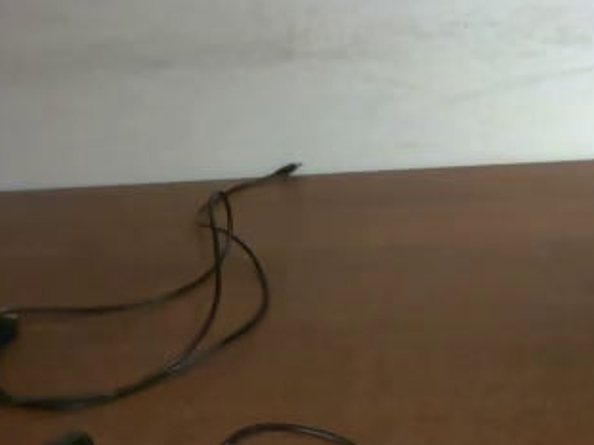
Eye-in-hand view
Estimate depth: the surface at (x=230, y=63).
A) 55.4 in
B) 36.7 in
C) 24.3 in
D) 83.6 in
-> C
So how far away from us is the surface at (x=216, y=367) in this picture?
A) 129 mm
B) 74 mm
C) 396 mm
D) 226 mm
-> C
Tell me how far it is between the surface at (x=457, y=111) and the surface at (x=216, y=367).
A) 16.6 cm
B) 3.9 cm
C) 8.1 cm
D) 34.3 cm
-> D
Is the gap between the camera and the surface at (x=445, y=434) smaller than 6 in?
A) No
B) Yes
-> A
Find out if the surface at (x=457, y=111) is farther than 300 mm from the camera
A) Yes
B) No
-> A
